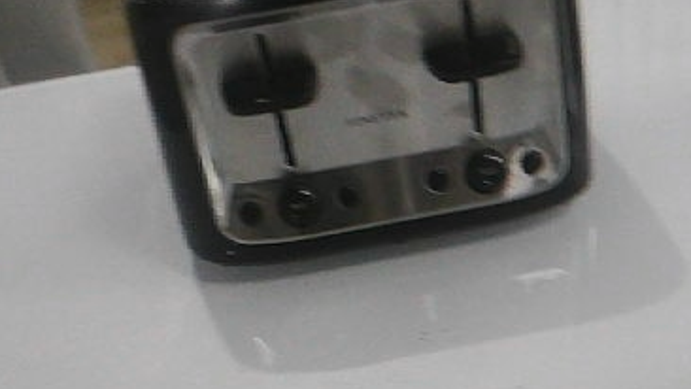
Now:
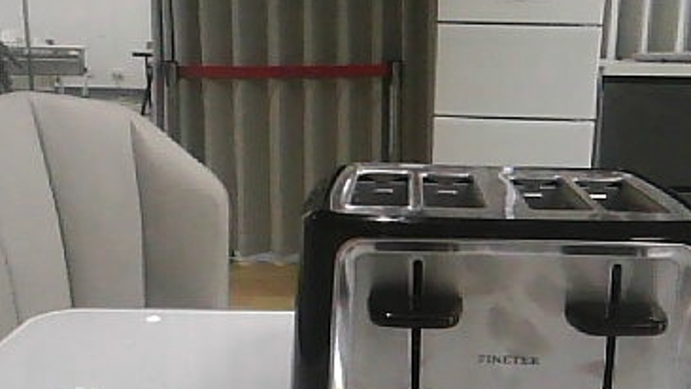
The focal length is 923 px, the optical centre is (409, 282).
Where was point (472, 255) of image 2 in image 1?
[316, 20]
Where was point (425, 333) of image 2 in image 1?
[287, 112]
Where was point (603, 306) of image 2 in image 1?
[459, 46]
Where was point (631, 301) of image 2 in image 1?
[486, 33]
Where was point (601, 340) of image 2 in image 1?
[463, 84]
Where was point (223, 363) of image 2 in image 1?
[94, 144]
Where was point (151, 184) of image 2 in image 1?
out of view
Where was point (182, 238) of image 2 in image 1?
out of view
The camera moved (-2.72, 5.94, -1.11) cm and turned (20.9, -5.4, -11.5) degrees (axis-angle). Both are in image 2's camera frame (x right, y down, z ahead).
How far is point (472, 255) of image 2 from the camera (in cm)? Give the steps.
Same point in image 1: (316, 20)
Lens distortion: small
Without the rotation = (316, 20) rotated by (-20.9, 5.4, 11.5) degrees = (424, 358)
Disparity in y = 358 − 255 = 103 px
Pixels from centre = 358 − 282 = 76 px
Depth = (focal length × move down − pixels from centre × move ahead) / disparity = (923 × 5.94 − 76 × (-1.11)) / 103 = (5482.62 − (-84.36)) / 103 = 5566.98 / 103 = 54.0 cm
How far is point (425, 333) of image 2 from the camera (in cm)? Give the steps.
Same point in image 1: (287, 112)
Lens distortion: small
Without the rotation = (287, 112) rotated by (-20.9, 5.4, 11.5) degrees = (377, 438)
Disparity in y = 438 − 333 = 105 px
Pixels from centre = 438 − 282 = 156 px
Depth = (focal length × move down − pixels from centre × move ahead) / disparity = (923 × 5.94 − 156 × (-1.11)) / 105 = (5482.62 − (-173.16)) / 105 = 5655.78 / 105 = 53.9 cm
